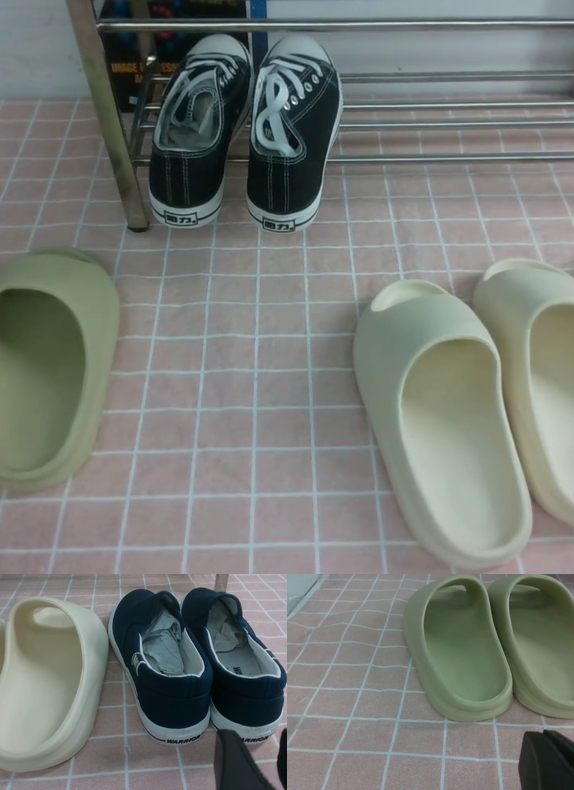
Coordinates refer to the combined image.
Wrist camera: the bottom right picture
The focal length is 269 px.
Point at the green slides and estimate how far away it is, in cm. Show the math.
Pixel: (470, 648)
Edges: (414, 663), (498, 639)
Apparent span = √((498 - 414)² + (663 - 639)²) = 87 px
True span ≈ 9.8 cm
Depth = focal length · true span / apparent span = 269 · 9.8 / 87 = 30.3 cm
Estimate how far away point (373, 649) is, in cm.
35.7
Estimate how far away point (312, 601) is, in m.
0.455
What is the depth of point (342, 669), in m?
0.331
